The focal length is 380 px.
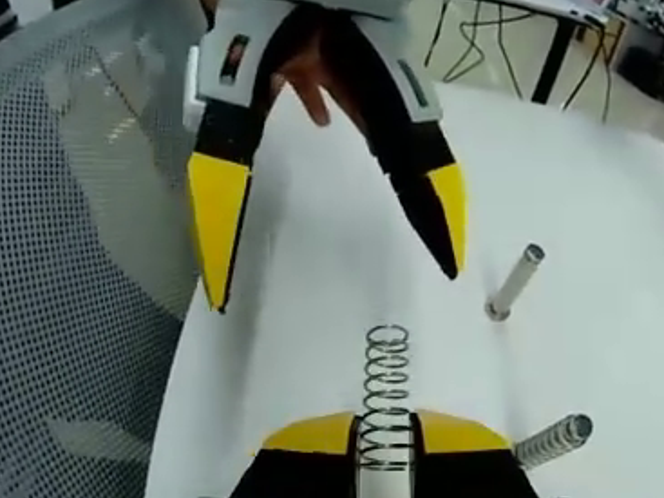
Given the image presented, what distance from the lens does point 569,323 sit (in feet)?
0.73

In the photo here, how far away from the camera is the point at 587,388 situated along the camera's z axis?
188 mm

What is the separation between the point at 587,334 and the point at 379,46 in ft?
0.73

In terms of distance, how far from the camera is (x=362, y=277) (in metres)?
0.24

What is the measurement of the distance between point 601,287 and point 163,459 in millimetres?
315

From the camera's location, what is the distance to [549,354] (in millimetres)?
206

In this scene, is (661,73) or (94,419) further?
(661,73)

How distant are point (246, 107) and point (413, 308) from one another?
15.4cm

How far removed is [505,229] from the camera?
28.1cm

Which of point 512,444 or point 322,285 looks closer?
point 512,444

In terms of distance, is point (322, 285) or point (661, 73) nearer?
point (322, 285)

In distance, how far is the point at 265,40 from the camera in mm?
134

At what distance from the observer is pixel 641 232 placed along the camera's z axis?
0.29 meters

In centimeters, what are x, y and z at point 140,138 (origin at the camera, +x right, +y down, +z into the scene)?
(-13.8, -7.7, 24.1)

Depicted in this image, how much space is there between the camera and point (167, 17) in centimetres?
24.5

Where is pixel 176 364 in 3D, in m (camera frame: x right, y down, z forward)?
(-0.087, 0.063, 0.194)

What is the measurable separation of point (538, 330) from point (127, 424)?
0.26m
